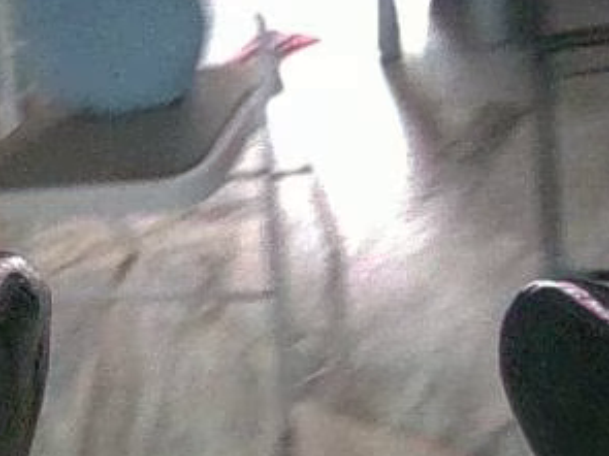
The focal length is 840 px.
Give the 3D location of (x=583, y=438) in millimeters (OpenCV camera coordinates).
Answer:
(28, 22, 88)

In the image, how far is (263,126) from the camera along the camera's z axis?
3.450 ft

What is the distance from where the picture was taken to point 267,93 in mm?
1045

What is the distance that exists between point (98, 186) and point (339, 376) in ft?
1.414

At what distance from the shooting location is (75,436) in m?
1.142

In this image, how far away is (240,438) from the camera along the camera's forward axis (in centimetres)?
109.1

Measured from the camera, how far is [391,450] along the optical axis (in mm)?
1033

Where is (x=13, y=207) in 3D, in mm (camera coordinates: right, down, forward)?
(-342, -24, 970)

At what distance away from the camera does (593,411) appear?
8.6 centimetres

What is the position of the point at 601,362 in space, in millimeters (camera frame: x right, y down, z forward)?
(29, 13, 86)

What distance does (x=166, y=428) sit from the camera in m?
1.127

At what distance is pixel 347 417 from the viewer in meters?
1.087

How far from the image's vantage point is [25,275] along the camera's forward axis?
94 mm
